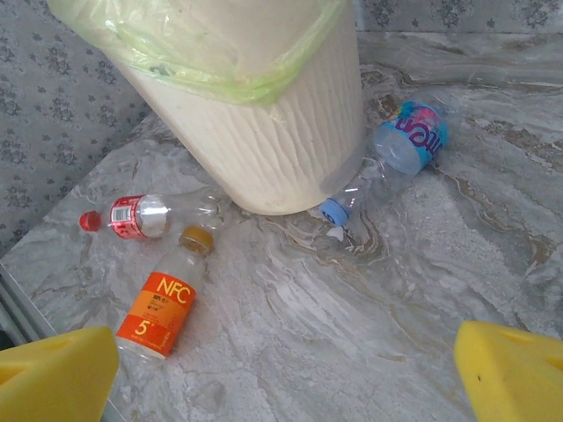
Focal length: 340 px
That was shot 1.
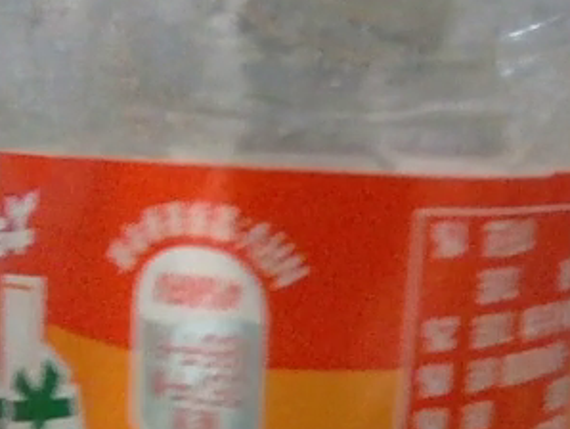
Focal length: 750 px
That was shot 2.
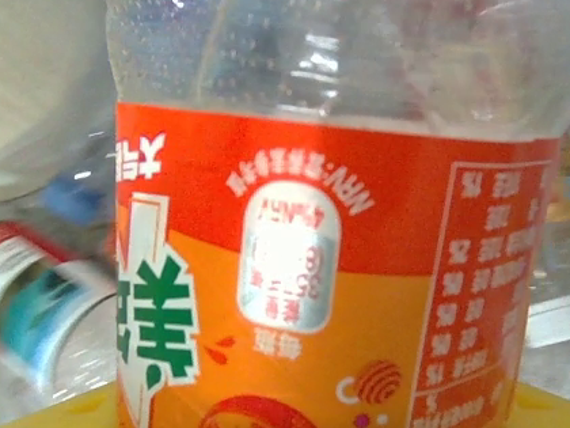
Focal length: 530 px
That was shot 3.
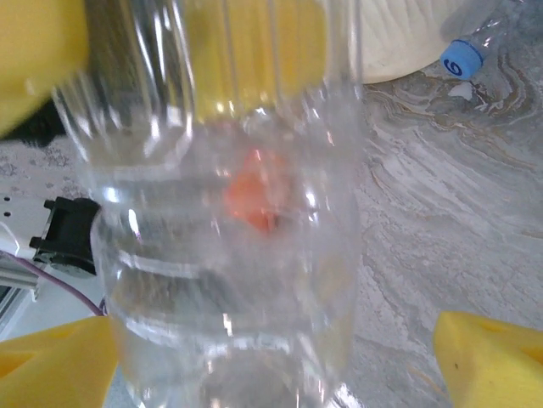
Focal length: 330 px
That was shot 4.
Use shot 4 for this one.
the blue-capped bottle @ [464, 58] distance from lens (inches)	10.7
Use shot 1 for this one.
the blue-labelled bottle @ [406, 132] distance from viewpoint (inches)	14.6
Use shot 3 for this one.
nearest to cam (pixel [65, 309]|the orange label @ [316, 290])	orange label @ [316, 290]
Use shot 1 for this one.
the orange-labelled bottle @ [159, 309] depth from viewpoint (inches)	14.1
